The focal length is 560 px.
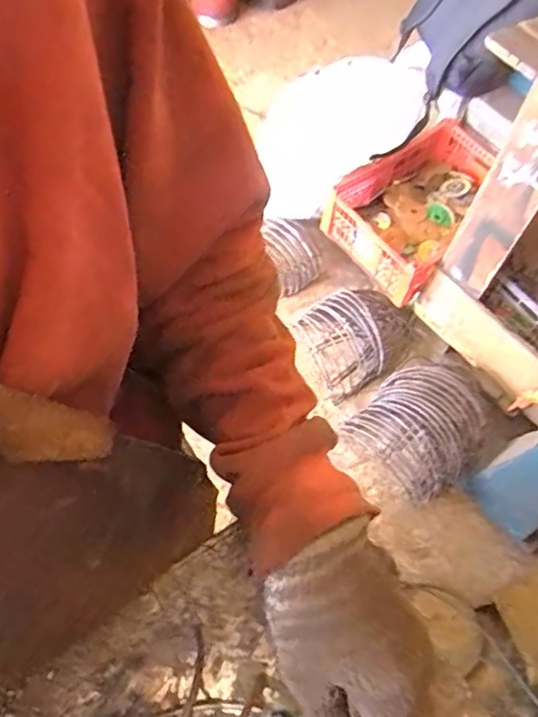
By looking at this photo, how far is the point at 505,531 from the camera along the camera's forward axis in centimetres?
125.4

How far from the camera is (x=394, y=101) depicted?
1431mm

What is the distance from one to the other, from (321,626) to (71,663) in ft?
0.612

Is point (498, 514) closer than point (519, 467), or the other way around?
point (519, 467)

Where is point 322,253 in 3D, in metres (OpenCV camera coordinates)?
(0.147, -0.288, 1.524)

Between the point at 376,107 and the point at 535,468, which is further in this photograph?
the point at 376,107

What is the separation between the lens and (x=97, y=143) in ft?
0.617

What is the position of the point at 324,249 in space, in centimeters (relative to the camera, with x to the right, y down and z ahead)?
(15.1, -29.6, 151.9)

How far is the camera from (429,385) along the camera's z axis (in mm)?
1261

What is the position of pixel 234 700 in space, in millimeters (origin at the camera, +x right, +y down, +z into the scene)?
(-23, 224, 366)

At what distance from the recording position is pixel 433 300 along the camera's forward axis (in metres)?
1.315

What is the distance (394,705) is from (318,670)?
0.141ft

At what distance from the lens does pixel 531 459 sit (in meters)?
1.058

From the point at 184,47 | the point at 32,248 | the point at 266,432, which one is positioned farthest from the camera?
the point at 266,432

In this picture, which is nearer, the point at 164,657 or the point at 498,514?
the point at 164,657

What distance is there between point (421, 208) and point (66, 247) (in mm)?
1359

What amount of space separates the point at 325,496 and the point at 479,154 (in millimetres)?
1295

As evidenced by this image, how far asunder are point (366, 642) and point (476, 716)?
0.470 feet

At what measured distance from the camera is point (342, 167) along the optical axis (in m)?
1.584

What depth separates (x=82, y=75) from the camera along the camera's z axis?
0.576 ft

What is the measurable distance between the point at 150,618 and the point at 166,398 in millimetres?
154

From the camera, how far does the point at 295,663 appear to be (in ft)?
1.007

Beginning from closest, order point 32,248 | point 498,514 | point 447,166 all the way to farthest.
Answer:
point 32,248 < point 498,514 < point 447,166
